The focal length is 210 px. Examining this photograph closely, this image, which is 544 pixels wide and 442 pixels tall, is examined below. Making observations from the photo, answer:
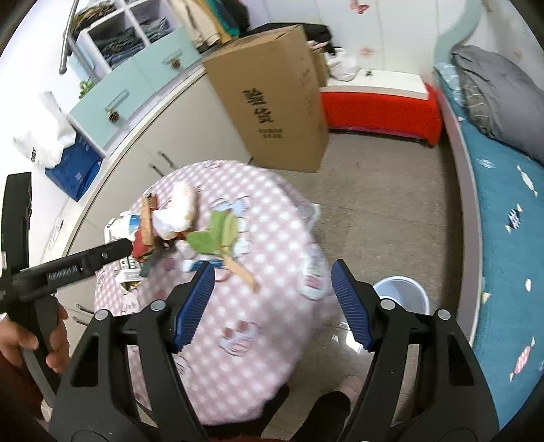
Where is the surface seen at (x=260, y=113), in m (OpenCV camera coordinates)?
(-0.067, -0.507, 1.030)

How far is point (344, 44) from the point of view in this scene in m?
1.041

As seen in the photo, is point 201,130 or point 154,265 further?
point 201,130

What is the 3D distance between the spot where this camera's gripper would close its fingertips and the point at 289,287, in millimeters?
155

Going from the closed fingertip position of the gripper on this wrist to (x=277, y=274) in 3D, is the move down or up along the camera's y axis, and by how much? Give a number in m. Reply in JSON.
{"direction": "down", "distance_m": 0.054}

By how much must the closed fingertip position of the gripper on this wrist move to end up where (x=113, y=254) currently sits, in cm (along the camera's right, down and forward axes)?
(-14.7, 0.4, 1.7)

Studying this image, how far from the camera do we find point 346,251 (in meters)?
0.967

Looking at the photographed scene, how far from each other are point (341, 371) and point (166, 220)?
896mm

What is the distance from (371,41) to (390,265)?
1380 millimetres

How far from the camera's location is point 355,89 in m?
1.049

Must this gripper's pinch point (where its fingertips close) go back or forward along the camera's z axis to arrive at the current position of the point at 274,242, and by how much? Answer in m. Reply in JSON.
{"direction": "forward", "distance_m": 0.182}

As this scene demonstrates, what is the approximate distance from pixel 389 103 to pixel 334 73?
0.400m

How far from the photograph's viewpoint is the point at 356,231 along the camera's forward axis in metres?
1.005

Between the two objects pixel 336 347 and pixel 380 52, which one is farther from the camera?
pixel 380 52

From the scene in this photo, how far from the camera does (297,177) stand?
4.291ft

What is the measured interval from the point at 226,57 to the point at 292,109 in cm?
41.2

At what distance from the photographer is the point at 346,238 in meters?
1.001

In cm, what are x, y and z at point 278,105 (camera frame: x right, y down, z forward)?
(2.3, -51.3, 94.5)

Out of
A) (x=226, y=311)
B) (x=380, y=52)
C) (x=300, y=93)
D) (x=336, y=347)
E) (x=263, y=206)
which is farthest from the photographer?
(x=380, y=52)

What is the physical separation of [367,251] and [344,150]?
70.6 centimetres

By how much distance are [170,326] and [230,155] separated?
49.20 inches

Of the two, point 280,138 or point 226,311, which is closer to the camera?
point 226,311

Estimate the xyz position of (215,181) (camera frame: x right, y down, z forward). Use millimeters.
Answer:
(-125, -59, 432)

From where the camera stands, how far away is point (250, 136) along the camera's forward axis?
1.218 m

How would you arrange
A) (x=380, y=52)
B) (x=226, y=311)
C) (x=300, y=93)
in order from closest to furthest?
(x=226, y=311) < (x=300, y=93) < (x=380, y=52)

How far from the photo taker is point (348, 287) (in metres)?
0.092

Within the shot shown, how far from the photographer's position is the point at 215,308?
28.1 cm
